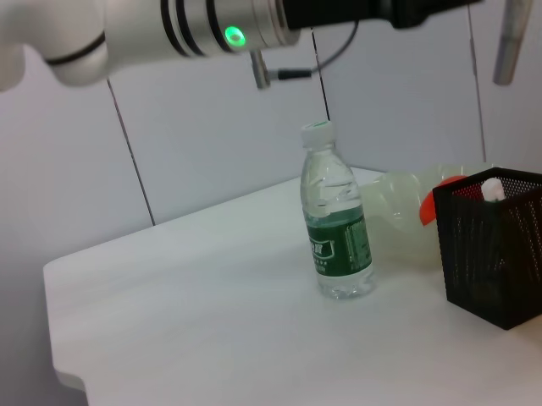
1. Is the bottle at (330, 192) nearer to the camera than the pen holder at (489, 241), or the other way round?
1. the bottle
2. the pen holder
2
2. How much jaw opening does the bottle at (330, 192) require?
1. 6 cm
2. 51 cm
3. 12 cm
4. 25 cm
1
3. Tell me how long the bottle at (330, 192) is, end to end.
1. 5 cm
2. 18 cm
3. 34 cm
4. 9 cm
2
